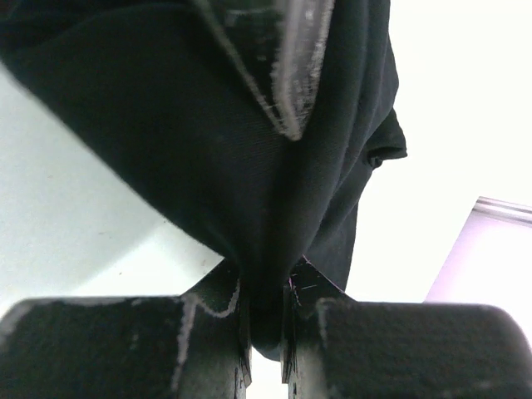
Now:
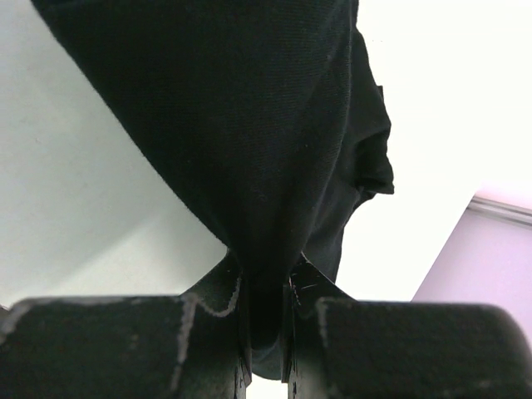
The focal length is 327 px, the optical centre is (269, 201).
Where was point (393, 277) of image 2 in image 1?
[388, 299]
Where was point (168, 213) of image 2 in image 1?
hidden
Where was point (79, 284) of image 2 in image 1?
out of view
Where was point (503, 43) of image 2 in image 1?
[497, 35]
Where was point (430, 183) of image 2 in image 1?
[423, 196]
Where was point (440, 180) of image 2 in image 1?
[435, 190]
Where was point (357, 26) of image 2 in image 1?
hidden
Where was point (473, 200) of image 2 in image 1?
[479, 201]
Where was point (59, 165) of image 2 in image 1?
out of view
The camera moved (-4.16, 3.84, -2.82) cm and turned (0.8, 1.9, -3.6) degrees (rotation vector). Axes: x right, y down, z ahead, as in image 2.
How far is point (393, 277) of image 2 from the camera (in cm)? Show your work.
In image 1: (388, 299)
Lens distortion: small
Corrected for the turn = (388, 299) rotated by (-0.8, -1.9, 3.6) degrees = (370, 310)
Disparity in y = 310 − 277 = 33 px
Pixels from centre = 310 − 201 = 109 px
Depth = (focal length × move down − pixels from centre × move ahead) / disparity = (327 × 3.84 − 109 × (-2.82)) / 33 = (1255.68 − (-307.38)) / 33 = 1563.06 / 33 = 47.4 cm
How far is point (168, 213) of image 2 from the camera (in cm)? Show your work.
In image 1: hidden, so can't triangulate
Estimated depth ≈ 17.7 cm
